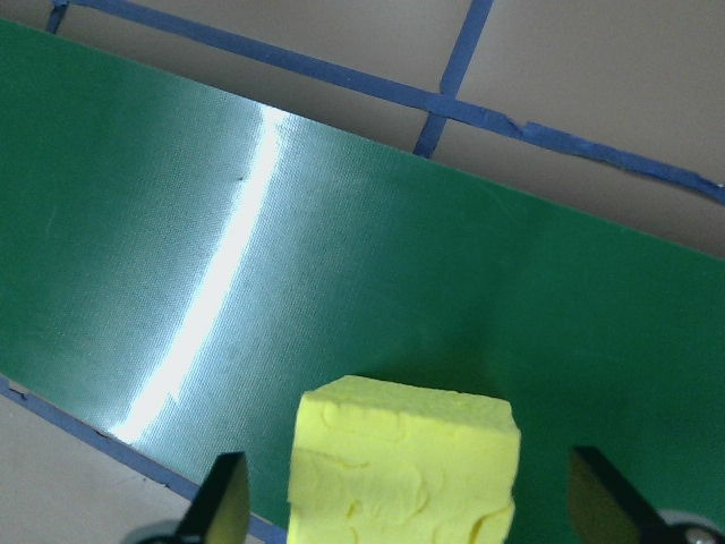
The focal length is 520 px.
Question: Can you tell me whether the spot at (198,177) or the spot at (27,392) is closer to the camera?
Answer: spot at (198,177)

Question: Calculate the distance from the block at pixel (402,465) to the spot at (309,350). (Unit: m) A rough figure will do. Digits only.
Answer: 0.06

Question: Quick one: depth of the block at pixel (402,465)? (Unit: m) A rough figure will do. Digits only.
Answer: 0.15

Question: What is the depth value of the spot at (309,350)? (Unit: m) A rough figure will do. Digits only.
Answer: 0.20

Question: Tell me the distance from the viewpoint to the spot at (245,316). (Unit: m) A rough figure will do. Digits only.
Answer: 0.20

